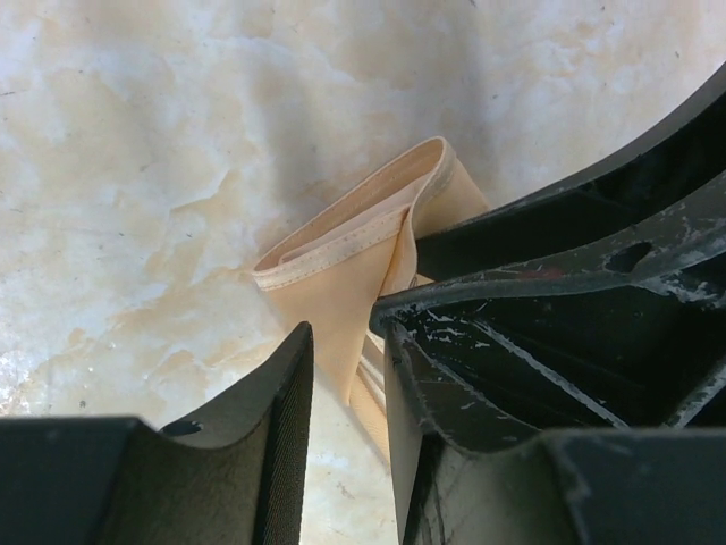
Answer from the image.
Depth-wise, how much farther is the spot at pixel column 385, row 463 than the spot at pixel column 378, row 224 (millimeters)? Number only.

61

Depth-wise, how much farther is the spot at pixel column 465, row 40 than the spot at pixel column 44, row 57 (millimeters)? Number only.

45

Depth-wise, how much farther is the spot at pixel column 365, row 434 than the spot at pixel column 226, row 51 (millimeters)? Number only.

44

The spot at pixel column 378, row 224 and the spot at pixel column 44, row 57: distance (millimeters)? Number only.

122

What depth does the camera see the spot at pixel column 94, row 224 at (millimeters)? Number only.

169

Any idea how far the spot at pixel column 365, row 434 is from the spot at pixel column 465, row 40 (millimeters)? Number only.

172

